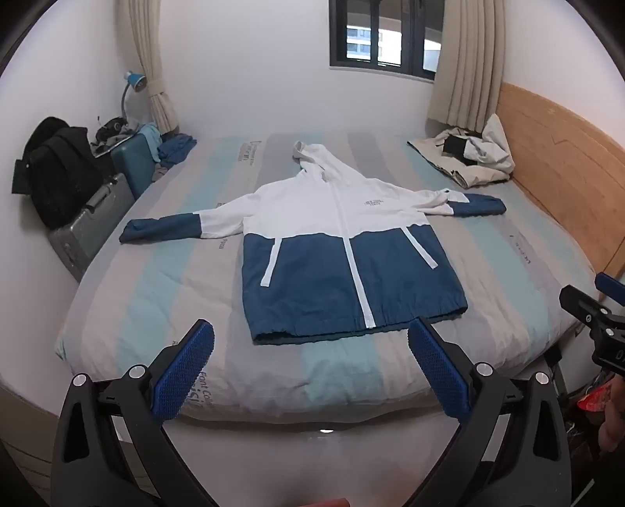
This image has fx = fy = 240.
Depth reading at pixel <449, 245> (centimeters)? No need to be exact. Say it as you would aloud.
sixty-two centimetres
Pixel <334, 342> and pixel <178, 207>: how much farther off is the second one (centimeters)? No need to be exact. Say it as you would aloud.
thirty-seven centimetres
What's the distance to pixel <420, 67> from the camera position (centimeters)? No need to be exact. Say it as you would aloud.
one hundred two centimetres
